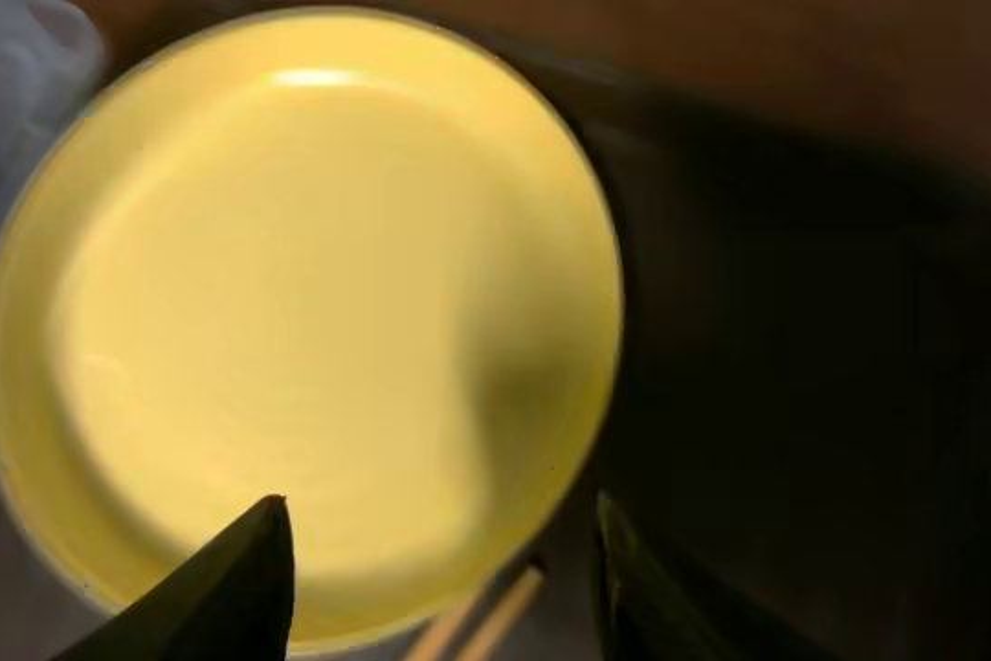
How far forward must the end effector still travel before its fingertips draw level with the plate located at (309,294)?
Roughly 3.9 in ahead of the tips.

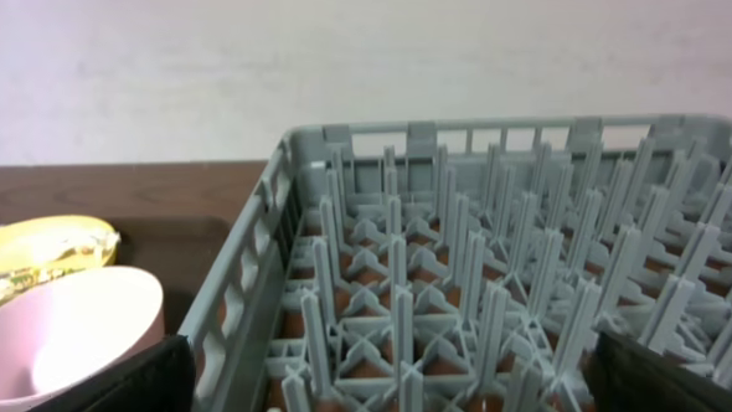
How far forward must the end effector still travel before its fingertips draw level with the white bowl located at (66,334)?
Roughly 6.7 in ahead of the tips.

